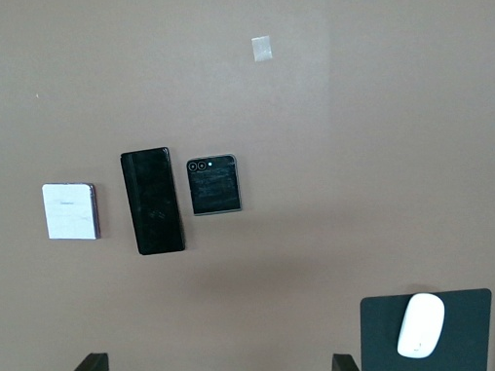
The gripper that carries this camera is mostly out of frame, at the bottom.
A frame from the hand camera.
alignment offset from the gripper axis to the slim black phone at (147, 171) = left by 13.3 cm; up by 9.9 cm
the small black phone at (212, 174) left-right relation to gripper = left
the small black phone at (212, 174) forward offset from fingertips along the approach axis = 40.3 cm
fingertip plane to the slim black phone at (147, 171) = 39.9 cm
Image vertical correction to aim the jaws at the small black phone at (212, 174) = up
